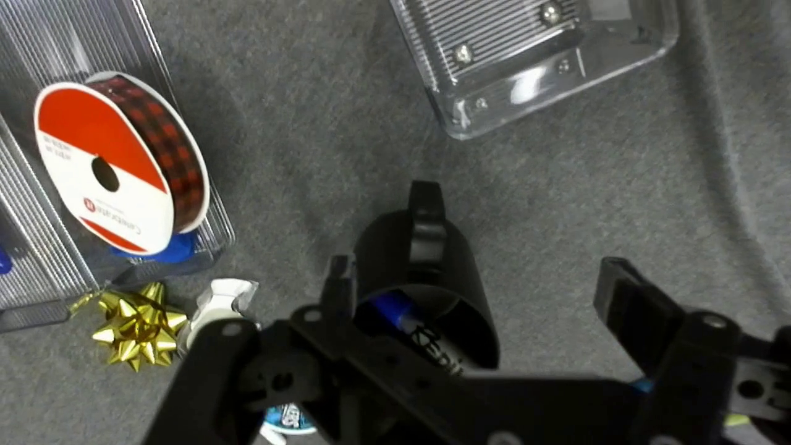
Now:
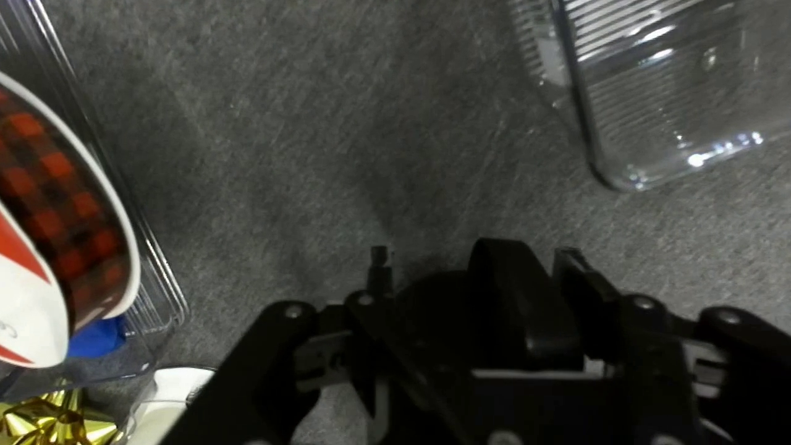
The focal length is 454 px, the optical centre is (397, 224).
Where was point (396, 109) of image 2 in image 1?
[365, 101]
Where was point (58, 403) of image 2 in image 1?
[151, 297]
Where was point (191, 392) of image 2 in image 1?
[235, 295]
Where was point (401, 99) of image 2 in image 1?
[368, 95]
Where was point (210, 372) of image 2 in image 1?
[248, 283]
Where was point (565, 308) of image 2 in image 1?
on the gripper
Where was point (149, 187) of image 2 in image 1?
[212, 152]
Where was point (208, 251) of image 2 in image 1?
[248, 195]
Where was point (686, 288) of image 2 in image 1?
[575, 228]
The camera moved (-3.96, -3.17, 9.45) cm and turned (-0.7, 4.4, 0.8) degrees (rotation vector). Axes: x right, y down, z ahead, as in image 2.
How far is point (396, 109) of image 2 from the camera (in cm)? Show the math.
Same point in image 1: (365, 101)
Lens distortion: small
With the camera's turn undone = (365, 101) rotated by (0.7, -4.4, -0.8) degrees = (328, 95)
Disparity in x = 328 − 396 = -68 px
Pixels from centre = 328 − 397 = -69 px
Depth = (focal length × move right − pixels from centre × move ahead) / disparity = (454 × (-3.96) − (-69) × 9.45) / (-68) = (-1797.84 − (-652.05)) / (-68) = -1145.79 / (-68) = 16.8 cm
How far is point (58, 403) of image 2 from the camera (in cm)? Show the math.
Same point in image 1: (151, 297)
Lens distortion: small
With the camera's turn undone = (151, 297) rotated by (0.7, -4.4, -0.8) degrees = (105, 298)
Disparity in y = 298 − 403 = -105 px
Pixels from centre = 298 − 224 = 74 px
Depth = (focal length × move down − pixels from centre × move ahead) / disparity = (454 × (-3.17) − 74 × 9.45) / (-105) = (-1439.18 − 699.3) / (-105) = -2138.48 / (-105) = 20.4 cm
